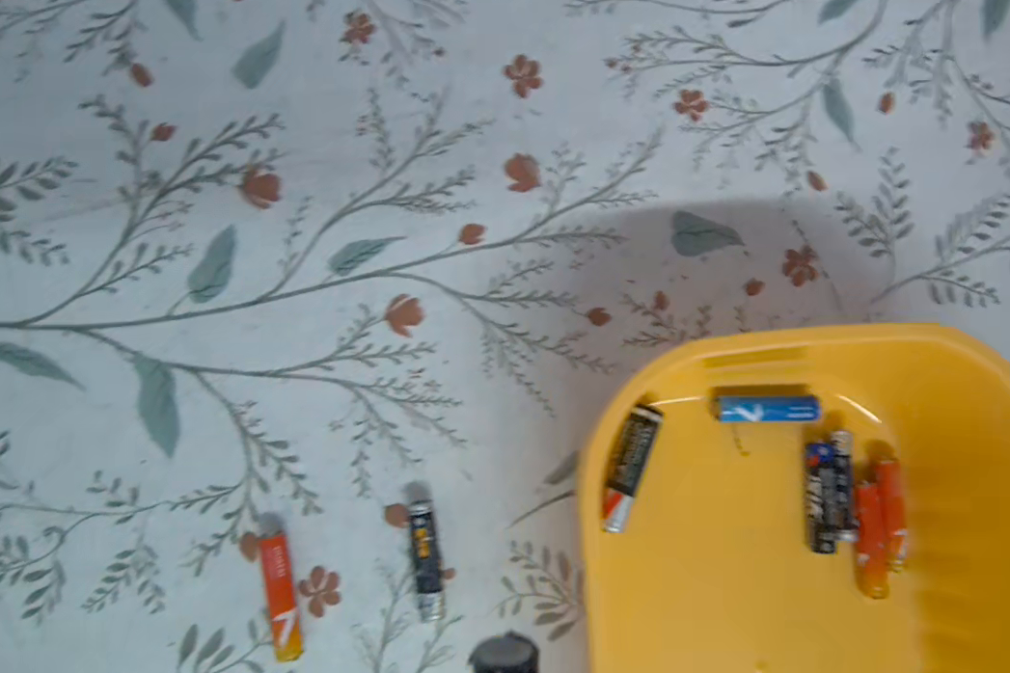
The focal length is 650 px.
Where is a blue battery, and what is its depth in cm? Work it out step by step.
Pixel: (733, 407)
Edges: (716, 409), (820, 409)
Apparent size = 820 - 716 = 104 px
Physical size ≈ 4.3 cm
Depth = focal length * physical size / apparent size = 650 * 4.3 / 104 = 26.9 cm
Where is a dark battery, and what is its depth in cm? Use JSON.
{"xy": [424, 544], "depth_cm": 24.5}
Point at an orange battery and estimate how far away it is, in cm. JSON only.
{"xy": [263, 551], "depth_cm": 23.9}
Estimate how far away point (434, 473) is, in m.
0.256
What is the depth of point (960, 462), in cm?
24.5
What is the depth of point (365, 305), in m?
0.258
